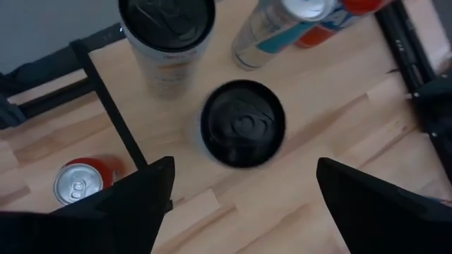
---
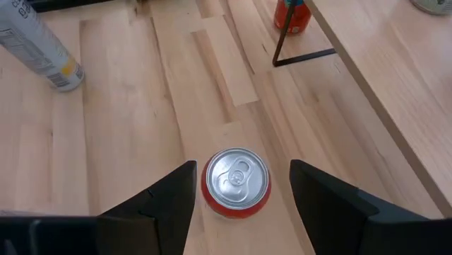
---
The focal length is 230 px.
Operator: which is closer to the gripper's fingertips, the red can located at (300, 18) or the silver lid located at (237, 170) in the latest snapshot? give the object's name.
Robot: silver lid
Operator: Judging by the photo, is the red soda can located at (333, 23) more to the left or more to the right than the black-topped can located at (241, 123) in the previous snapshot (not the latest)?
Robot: right
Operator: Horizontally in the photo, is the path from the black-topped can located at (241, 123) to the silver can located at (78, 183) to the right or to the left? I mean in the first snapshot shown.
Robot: left
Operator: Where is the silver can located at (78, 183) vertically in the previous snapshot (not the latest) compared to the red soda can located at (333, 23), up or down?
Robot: down
